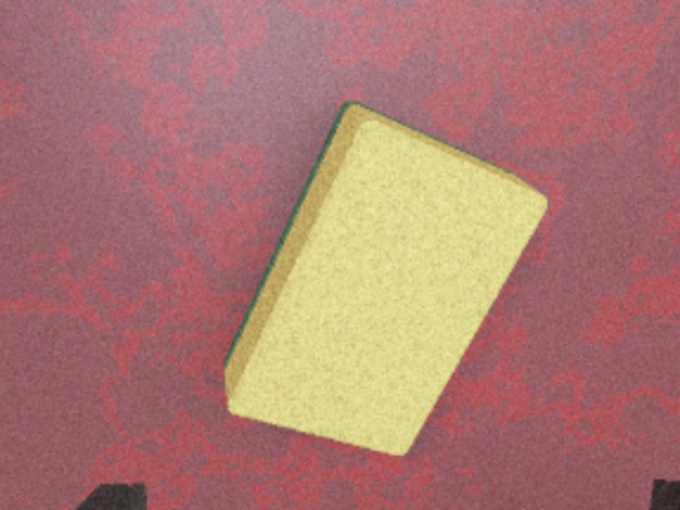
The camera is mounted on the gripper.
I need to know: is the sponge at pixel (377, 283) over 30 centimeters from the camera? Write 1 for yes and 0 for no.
0
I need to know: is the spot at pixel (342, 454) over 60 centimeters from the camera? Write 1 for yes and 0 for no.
0
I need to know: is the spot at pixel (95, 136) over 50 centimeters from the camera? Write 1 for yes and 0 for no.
0
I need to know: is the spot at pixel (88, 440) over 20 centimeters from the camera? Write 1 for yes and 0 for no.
1
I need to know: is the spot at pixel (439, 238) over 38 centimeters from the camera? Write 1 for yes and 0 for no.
0
